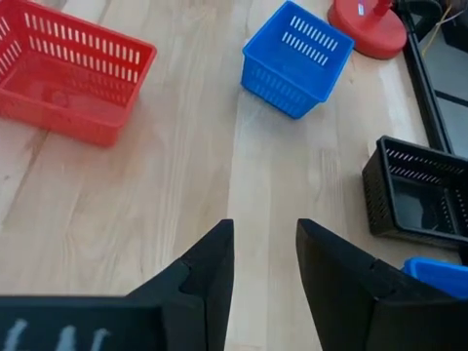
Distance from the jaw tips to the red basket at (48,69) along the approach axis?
About 26 centimetres.
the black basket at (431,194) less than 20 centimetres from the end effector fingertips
No.
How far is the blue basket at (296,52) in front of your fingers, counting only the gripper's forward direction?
About 42 centimetres.
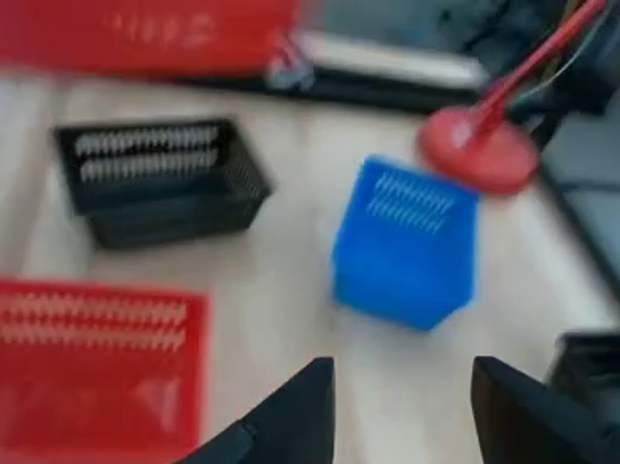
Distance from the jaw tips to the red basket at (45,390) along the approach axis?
About 19 centimetres.
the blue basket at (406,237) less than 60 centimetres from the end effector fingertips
Yes.
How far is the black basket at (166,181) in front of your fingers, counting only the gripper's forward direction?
About 39 centimetres.
